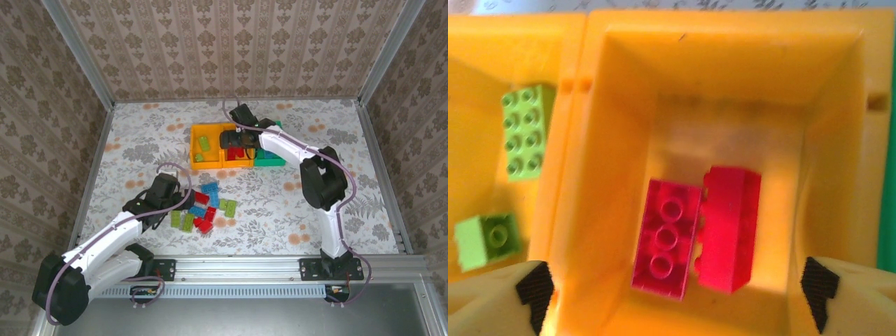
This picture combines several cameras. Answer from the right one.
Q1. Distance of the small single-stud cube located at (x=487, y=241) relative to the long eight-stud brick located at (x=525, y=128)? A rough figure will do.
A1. Estimated: 78mm.

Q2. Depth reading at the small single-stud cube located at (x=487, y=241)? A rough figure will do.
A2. Maybe 177mm.

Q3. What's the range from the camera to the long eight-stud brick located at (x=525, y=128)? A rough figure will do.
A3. Around 186mm.

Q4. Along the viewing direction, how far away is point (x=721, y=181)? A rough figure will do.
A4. 149mm.

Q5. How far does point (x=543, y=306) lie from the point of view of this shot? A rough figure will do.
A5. It's about 89mm away.

